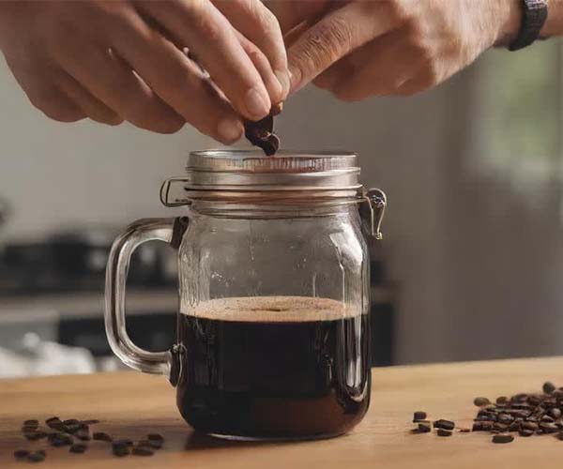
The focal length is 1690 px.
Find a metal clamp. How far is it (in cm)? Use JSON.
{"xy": [375, 210], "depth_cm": 83.4}
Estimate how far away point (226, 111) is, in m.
0.77
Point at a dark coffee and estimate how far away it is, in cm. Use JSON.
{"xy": [273, 368], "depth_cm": 76.0}
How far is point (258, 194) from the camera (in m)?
0.77
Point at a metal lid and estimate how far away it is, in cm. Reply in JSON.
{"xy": [264, 176], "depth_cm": 76.5}
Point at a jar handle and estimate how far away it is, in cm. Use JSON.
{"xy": [118, 295], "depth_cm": 81.4}
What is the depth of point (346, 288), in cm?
79.3
